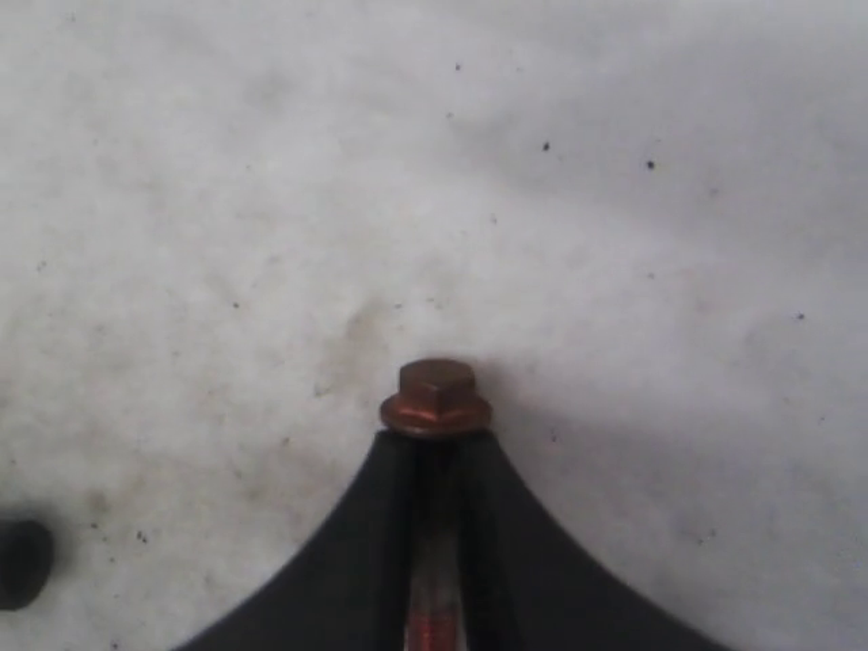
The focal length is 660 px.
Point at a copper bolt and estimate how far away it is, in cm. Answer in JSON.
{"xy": [434, 396], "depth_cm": 11.1}
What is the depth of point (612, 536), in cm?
12.9
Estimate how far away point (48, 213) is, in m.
0.134
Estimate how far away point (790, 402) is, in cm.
12.2
